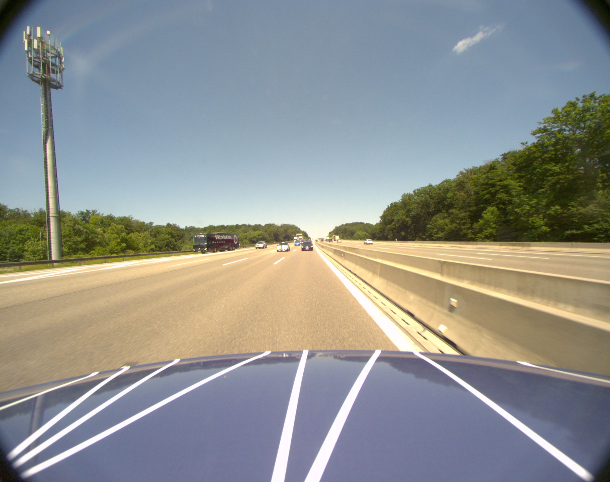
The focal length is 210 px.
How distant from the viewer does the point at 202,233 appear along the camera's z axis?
37.4 m

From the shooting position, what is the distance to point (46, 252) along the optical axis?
4027 centimetres

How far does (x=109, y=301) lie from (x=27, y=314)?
58.8 inches

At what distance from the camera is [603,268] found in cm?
1025

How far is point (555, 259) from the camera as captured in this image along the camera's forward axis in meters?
14.3

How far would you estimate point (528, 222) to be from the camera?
1620 inches

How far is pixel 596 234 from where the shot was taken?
1266 inches

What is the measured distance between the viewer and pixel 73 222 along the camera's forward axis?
48.5 metres

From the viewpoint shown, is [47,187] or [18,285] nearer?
[18,285]

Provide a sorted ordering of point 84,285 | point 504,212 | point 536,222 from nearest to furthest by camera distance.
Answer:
point 84,285 → point 536,222 → point 504,212

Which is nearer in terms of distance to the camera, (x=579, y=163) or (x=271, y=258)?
(x=271, y=258)

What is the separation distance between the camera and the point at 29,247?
3956 cm

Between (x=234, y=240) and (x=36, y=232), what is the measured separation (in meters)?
40.8

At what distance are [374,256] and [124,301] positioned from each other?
11.8 m

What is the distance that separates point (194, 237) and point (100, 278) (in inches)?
1019

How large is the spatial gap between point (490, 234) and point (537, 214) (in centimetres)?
957

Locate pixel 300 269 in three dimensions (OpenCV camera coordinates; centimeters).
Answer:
(-33, 151, 1244)

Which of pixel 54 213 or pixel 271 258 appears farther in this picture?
pixel 54 213

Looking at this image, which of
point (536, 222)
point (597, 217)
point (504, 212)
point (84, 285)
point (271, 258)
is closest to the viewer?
point (84, 285)

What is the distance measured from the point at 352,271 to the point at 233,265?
9017 millimetres

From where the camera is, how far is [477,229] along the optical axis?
53.9 metres

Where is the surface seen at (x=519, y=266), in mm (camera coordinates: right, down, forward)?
(11431, 1243, 11448)

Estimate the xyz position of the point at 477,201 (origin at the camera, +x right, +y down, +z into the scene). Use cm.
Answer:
(4439, -1085, 5543)
